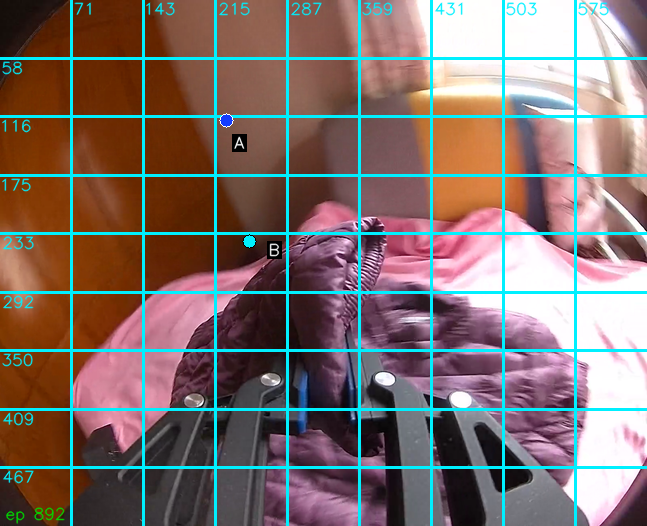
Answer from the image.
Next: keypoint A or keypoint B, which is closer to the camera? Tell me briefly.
It looks like keypoint A is nearer.
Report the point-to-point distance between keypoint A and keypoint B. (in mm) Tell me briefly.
That's roughly 848 millimetres.
